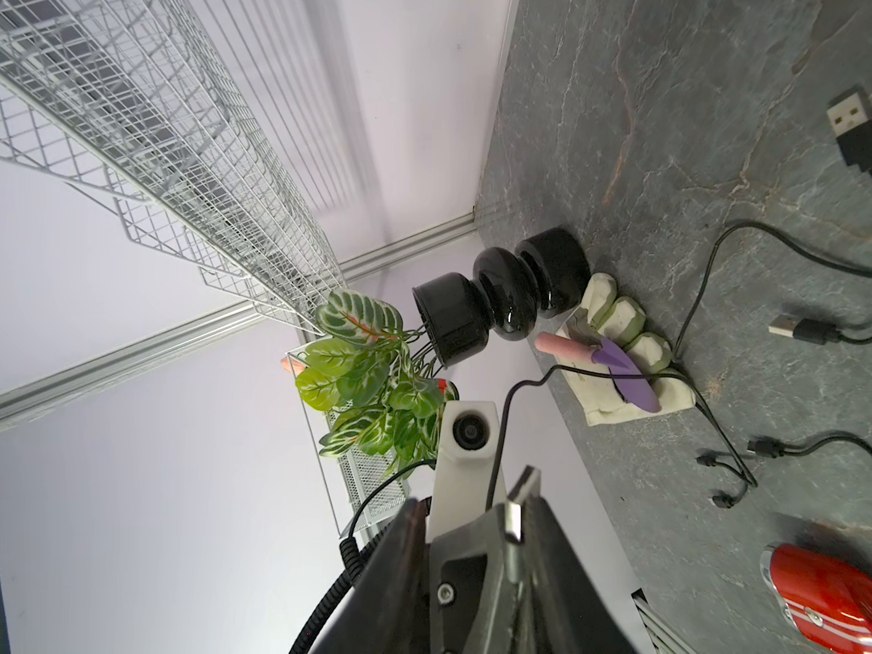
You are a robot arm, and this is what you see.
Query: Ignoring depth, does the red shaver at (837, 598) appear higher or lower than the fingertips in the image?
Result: The red shaver at (837, 598) is lower in the image.
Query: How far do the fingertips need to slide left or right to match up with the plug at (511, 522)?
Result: Probably 0.9 cm right.
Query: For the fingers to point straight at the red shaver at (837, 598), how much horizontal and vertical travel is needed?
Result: Go 22.1 cm right and 16.4 cm down.
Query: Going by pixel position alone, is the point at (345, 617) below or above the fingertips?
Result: The point at (345, 617) appears below the fingertips in the picture.
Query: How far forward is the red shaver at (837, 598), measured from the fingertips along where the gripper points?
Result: 7.1 cm forward.
